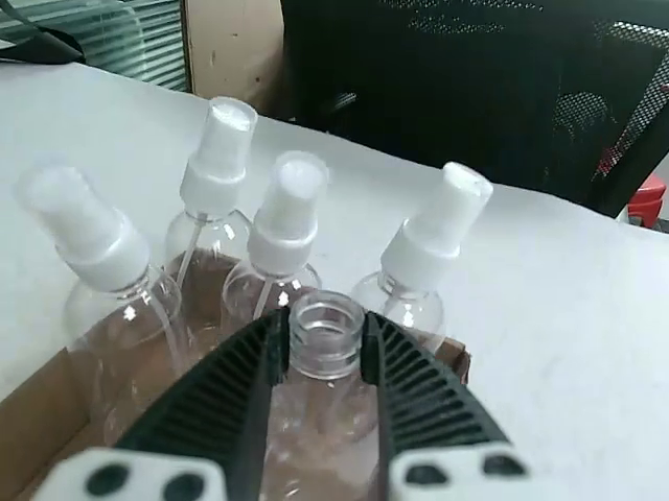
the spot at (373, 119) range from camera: 56 centimeters
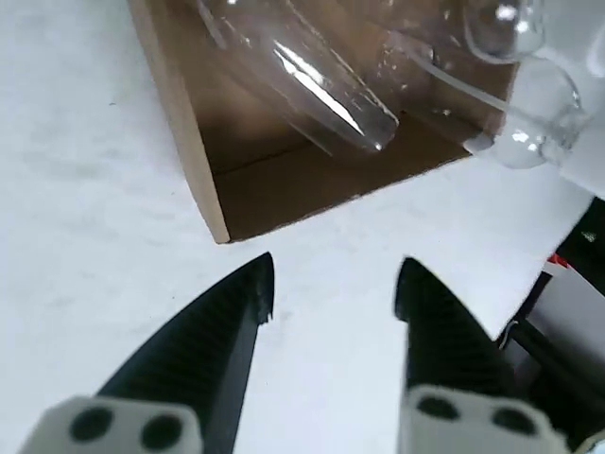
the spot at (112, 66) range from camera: 17 centimeters
